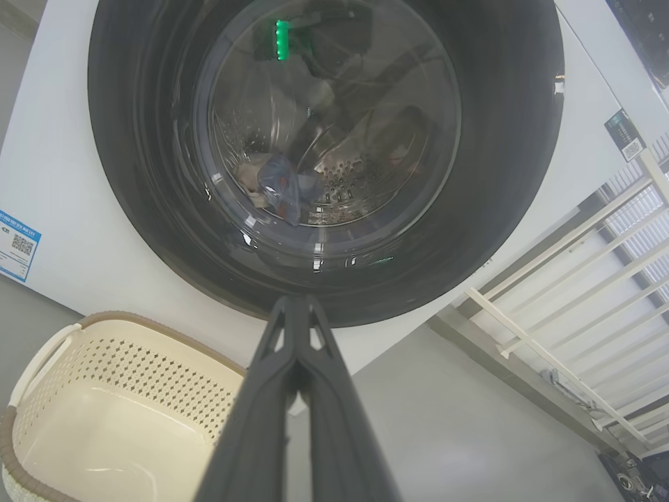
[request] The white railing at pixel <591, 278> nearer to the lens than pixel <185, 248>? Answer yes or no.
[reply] no
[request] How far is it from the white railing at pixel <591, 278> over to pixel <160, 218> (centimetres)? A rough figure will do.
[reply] The distance is about 177 centimetres.
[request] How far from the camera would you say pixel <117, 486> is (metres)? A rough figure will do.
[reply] Maybe 0.39 metres.
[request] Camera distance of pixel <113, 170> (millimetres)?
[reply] Looks like 341 millimetres.
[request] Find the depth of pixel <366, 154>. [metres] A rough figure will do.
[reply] I'd estimate 0.43 metres.
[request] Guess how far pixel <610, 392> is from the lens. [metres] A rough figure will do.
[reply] 1.81 metres.
